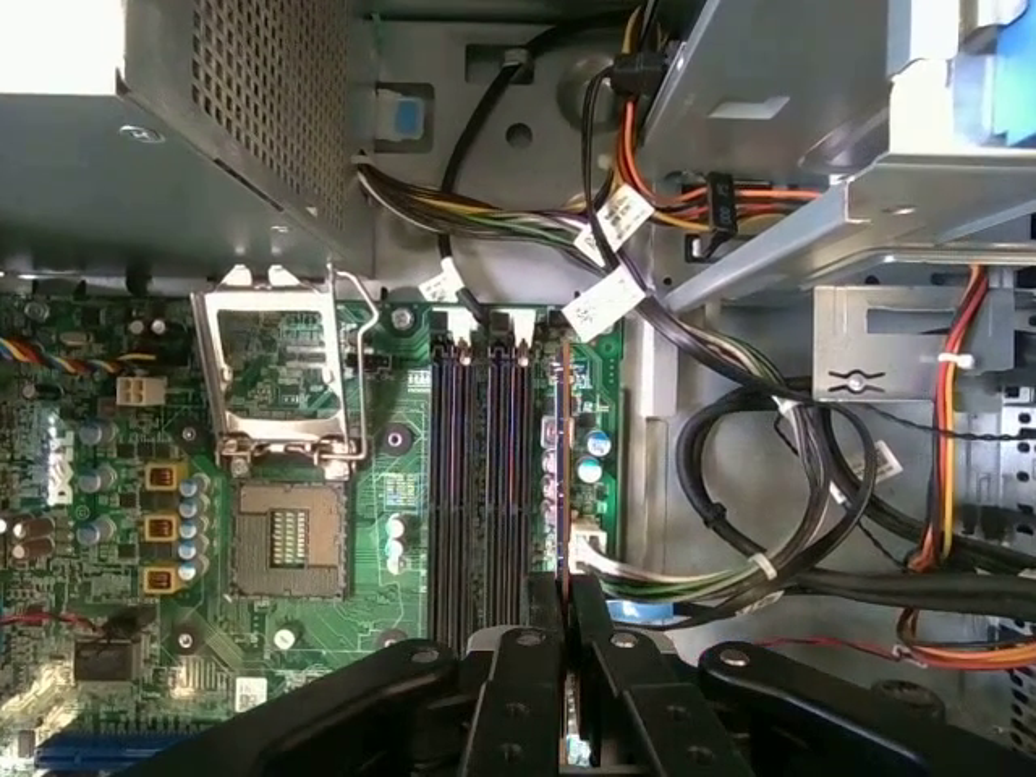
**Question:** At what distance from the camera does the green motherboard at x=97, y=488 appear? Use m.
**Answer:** roughly 0.228 m

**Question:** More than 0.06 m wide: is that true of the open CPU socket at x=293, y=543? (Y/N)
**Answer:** N

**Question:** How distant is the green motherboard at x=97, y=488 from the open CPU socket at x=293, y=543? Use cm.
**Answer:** roughly 7.3 cm

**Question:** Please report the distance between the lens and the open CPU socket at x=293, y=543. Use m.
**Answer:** roughly 0.231 m

